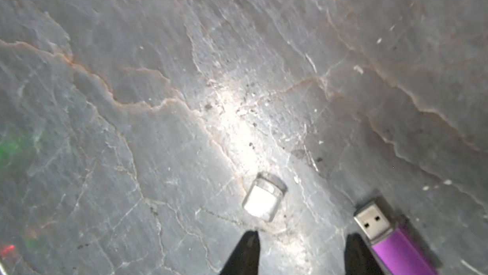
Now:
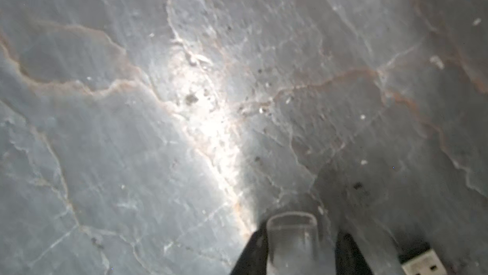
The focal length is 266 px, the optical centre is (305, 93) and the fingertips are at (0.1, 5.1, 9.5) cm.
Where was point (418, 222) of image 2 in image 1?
[366, 186]
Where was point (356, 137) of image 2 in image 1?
[313, 125]
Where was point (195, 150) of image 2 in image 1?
[212, 141]
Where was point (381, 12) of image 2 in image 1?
[316, 41]
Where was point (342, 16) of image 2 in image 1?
[293, 46]
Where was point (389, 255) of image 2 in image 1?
[349, 213]
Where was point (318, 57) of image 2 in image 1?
[282, 73]
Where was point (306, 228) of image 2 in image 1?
[286, 194]
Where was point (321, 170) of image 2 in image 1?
[293, 150]
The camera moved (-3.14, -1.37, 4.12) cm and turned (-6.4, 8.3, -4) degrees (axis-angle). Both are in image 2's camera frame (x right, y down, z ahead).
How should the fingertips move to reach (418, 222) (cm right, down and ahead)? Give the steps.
Same point in image 1: (366, 186)
Lens distortion: small
Without the rotation = (366, 186) rotated by (6.4, -8.3, 4) degrees = (320, 155)
Parallax in x = 320 - 418 = -98 px
Pixels from centre = 320 - 305 = 15 px
Depth = (focal length * move right - pixels from centre * move ahead) / parallax = (266 * (-3.14) - 15 * 4.12) / (-98) = (-835.24 - 61.8) / (-98) = -897.04 / (-98) = 9.2 cm
Right of the camera ≈ 3.9 cm
Down from the camera ≈ 4.2 cm
Offset = (right, down, depth) - fingertips = (3.9, 4.2, 9.2) - (0.1, 5.1, 9.5) = (3.8, -0.9, -0.3) cm
Between the fingers? maybe
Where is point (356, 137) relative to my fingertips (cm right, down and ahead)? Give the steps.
Same point in image 1: (313, 125)
Lens distortion: small
Without the rotation = (313, 125) rotated by (6.4, -8.3, 4) degrees = (273, 94)
Parallax in x = 273 - 356 = -83 px
Pixels from centre = 273 - 305 = -32 px
Depth = (focal length * move right - pixels from centre * move ahead) / parallax = (266 * (-3.14) - (-32) * 4.12) / (-83) = (-835.24 - (-131.84)) / (-83) = -703.4 / (-83) = 8.5 cm
Right of the camera = (x - centre x) * depth / focal length = (356 - 305) * 8.5 / 266 = 1.6 cm
Down from the camera = (y - centre y) * depth / focal length = (137 - 93) * 8.5 / 266 = 1.4 cm
Offset = (right, down, depth) - fingertips = (1.6, 1.4, 8.5) - (0.1, 5.1, 9.5) = (1.5, -3.7, -1.0) cm
Between the fingers? no
